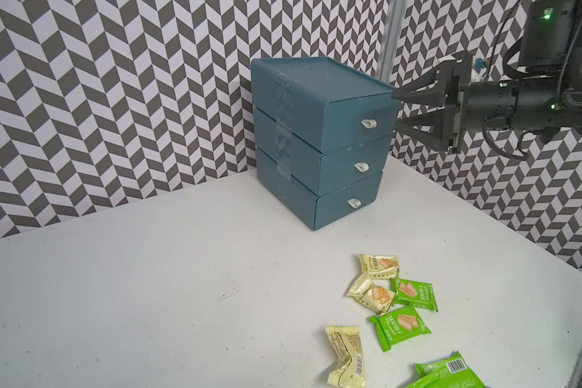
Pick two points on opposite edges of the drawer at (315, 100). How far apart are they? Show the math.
True size ≈ 27.3 cm
Opposite edges: (251, 72), (390, 134)
Size in pixels = √((390 - 251)² + (134 - 72)²) = 152 px
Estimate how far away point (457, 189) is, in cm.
80.7
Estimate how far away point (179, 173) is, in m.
0.575
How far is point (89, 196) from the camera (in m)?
0.488
